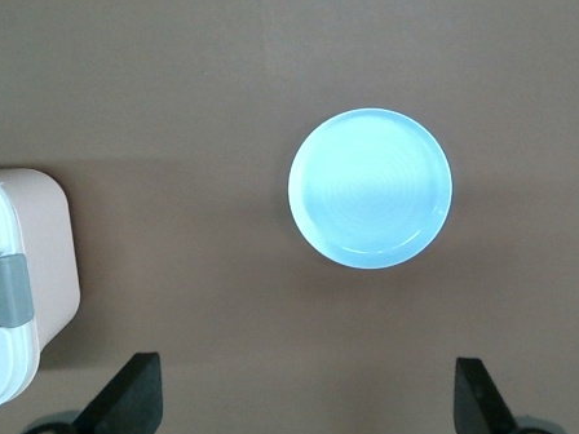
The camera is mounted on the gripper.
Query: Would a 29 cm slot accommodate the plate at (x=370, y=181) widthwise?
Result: Yes
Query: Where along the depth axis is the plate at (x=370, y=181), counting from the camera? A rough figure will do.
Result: The depth is 0.58 m.
